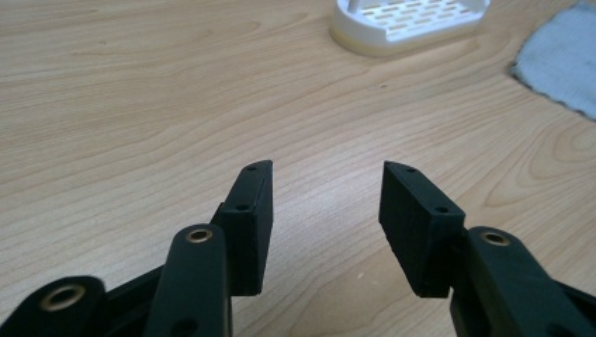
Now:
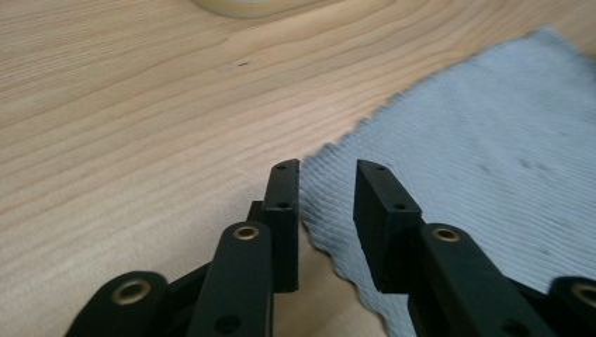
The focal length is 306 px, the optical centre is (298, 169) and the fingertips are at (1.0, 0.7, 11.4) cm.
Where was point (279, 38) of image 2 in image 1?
[402, 70]
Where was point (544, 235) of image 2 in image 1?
out of view
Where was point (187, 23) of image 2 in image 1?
[340, 59]
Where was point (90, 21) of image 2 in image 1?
[281, 57]
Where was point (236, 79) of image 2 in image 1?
[381, 95]
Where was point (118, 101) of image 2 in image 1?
[313, 105]
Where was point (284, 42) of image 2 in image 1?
[407, 73]
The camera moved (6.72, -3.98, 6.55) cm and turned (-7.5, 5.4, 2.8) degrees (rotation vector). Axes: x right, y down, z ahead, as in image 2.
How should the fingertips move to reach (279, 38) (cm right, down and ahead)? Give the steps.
Same point in image 1: (402, 70)
Lens distortion: small
Without the rotation = (402, 70) rotated by (7.5, -5.4, -2.8) degrees = (369, 22)
Disparity in x = 369 - 279 = 90 px
Pixels from centre = 369 - 298 = 71 px
Depth = (focal length * move right - pixels from centre * move ahead) / disparity = (306 * 6.72 - 71 * 6.55) / 90 = (2056.32 - 465.05) / 90 = 1591.27 / 90 = 17.7 cm
Right of the camera = (x - centre x) * depth / focal length = (279 - 298) * 17.7 / 306 = -1.1 cm
Down from the camera = (y - centre y) * depth / focal length = (38 - 169) * 17.7 / 306 = -7.6 cm
Offset = (right, down, depth) - fingertips = (-1.1, -7.6, 17.7) - (1.0, 0.7, 11.4) = (-2.1, -8.3, 6.3) cm
Between the fingers? no
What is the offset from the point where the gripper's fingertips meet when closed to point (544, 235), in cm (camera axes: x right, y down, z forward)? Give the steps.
Same point in image 1: out of view, so can't triangulate
Estimated depth ~ 13.2 cm
Right of the camera = (x - centre x) * depth / focal length = (544 - 298) * 13.2 / 306 = 10.6 cm
Down from the camera = (y - centre y) * depth / focal length = (235 - 169) * 13.2 / 306 = 2.8 cm
Offset = (right, down, depth) - fingertips = (10.6, 2.8, 13.2) - (1.0, 0.7, 11.4) = (9.6, 2.1, 1.8) cm
Between the fingers? no
